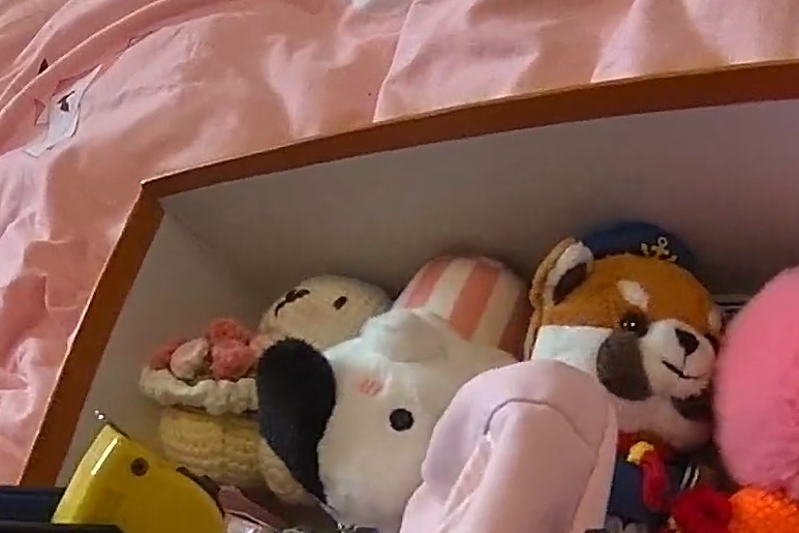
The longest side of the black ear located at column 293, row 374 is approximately 4.6 centimeters.
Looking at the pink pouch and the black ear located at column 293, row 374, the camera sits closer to the pink pouch.
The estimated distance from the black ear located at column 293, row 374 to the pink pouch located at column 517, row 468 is 12.9 centimeters.
